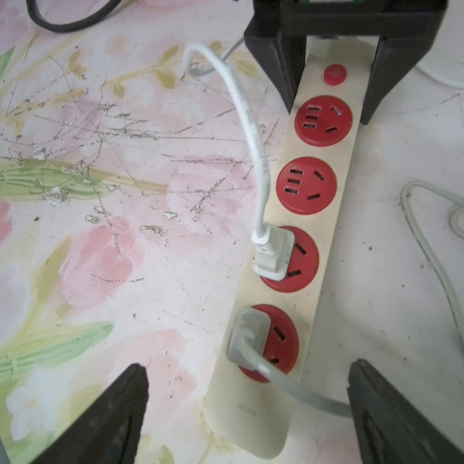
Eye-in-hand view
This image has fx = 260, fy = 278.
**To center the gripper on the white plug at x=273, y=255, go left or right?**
The white plug at x=273, y=255? right.

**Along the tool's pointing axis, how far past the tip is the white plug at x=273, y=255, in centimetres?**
4.8 centimetres.

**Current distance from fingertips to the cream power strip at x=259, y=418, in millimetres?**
roughly 55 millimetres

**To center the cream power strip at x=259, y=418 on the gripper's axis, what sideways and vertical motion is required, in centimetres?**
Move 0.7 centimetres right and 5.3 centimetres down.

